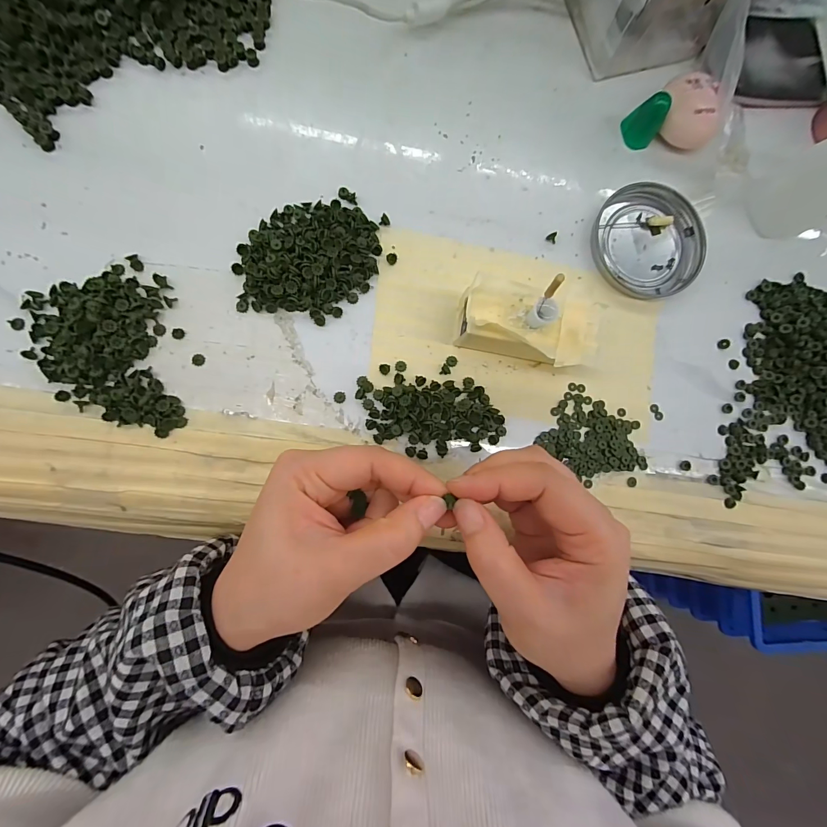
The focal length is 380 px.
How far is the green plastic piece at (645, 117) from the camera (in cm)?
26.5
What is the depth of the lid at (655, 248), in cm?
26.7
